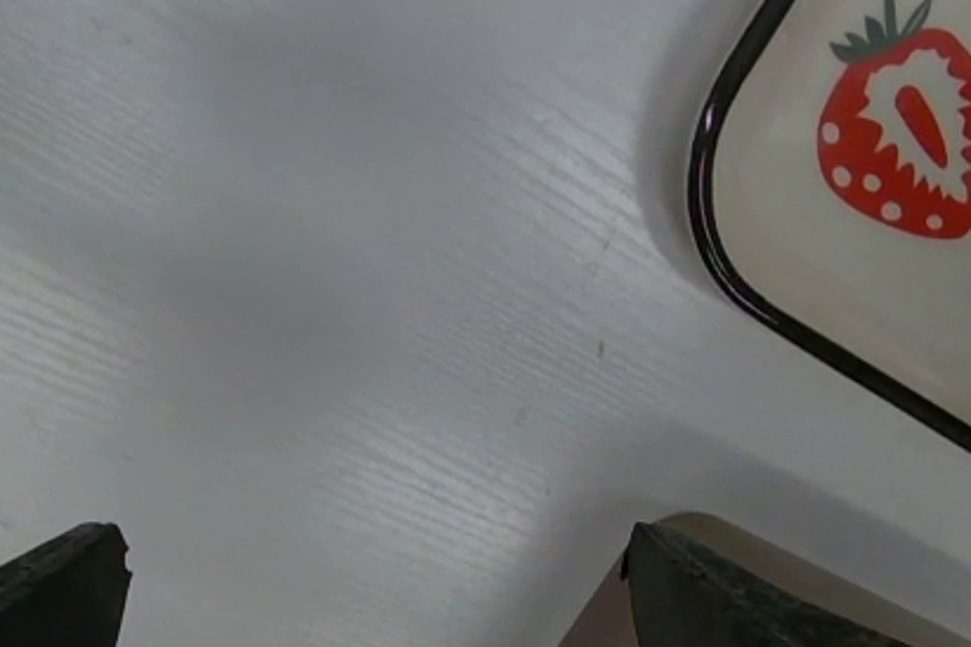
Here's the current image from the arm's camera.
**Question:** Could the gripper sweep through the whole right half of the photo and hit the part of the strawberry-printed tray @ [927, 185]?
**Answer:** Yes

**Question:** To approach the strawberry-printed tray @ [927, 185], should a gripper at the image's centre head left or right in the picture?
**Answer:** Right

